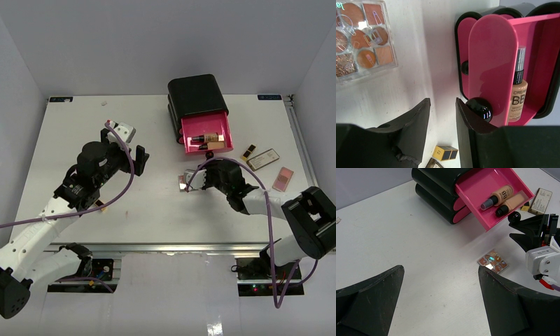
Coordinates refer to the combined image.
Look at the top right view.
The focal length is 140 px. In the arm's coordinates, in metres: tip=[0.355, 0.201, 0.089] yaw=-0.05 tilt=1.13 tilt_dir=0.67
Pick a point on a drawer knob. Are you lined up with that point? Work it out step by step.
Drawer knob: pixel (479, 109)
Going straight down, the gripper lands at: (399, 91)
Offset right in the picture ~ 0.005 m
Offset up in the picture ~ -0.002 m
Picture right, in the arm's axes = (cos(yaw), sin(yaw)) = (cos(-0.05), sin(-0.05)) = (0.999, -0.050)
Picture up, in the arm's axes = (-sin(yaw), cos(yaw)) = (0.050, 0.999)
Move = offset right * picture right + offset up * picture up = 0.005 * (0.999, -0.050) + (-0.002) * (0.050, 0.999) = (0.005, -0.002) m
New position = tip + move = (0.355, 0.201) + (0.005, -0.002) = (0.360, 0.199) m
Length of the move = sqrt(0.005**2 + (-0.002)**2) = 0.005 m
Lined up (within 0.02 m)? 0.005 < 0.02, so yes
